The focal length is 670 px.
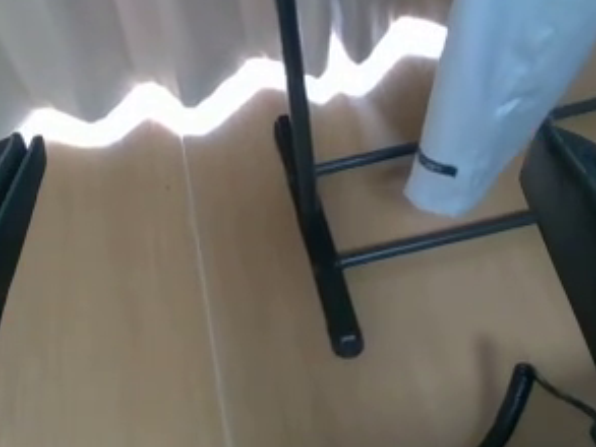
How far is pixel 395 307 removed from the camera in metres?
0.878

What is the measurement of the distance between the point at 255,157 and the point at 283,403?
0.392m

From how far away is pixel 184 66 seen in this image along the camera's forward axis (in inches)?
41.66

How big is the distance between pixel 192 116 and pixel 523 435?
67.5 cm

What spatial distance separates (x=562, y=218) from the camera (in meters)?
0.164

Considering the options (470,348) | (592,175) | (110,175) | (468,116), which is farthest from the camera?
(110,175)

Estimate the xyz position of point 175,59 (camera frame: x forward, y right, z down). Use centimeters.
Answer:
(105.7, -20.2, -26.8)

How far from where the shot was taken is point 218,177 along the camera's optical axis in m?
1.033

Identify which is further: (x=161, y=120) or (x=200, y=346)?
(x=161, y=120)

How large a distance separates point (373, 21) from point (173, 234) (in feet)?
1.523

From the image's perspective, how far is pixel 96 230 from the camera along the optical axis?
1004 mm

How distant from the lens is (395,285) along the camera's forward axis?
895mm

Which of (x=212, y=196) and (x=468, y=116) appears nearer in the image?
(x=468, y=116)

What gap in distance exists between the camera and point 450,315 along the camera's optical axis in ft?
2.846

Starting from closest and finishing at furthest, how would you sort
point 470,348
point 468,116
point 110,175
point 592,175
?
point 592,175, point 468,116, point 470,348, point 110,175

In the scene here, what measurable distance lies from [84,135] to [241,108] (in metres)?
0.274

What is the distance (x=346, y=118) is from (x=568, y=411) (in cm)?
52.6

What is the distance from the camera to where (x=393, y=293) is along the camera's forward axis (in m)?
0.889

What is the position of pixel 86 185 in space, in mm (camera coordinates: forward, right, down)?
(1048, -346, -62)

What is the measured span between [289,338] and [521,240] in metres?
0.332

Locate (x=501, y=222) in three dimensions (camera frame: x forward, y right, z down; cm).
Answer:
(91.9, 26.6, -0.4)

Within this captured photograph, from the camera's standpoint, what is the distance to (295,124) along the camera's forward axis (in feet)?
2.563
